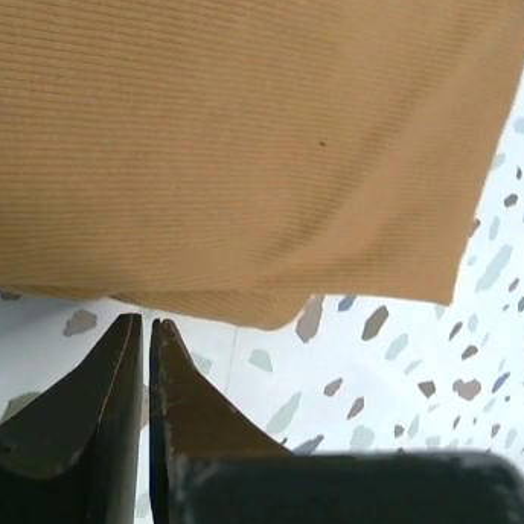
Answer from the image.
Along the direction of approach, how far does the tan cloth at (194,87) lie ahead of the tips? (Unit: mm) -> roughly 41 mm
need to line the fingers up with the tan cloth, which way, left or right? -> right
